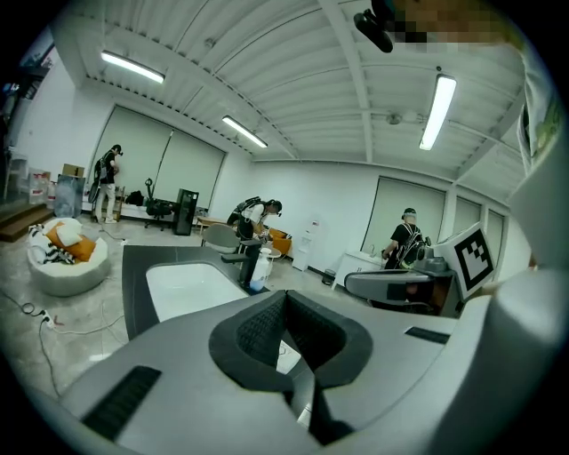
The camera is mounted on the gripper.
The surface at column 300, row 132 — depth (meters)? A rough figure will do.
2.7 m
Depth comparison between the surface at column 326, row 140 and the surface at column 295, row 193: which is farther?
The surface at column 295, row 193
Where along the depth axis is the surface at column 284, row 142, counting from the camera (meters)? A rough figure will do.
3.1 m
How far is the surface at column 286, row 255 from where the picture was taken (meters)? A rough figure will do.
3.6 m
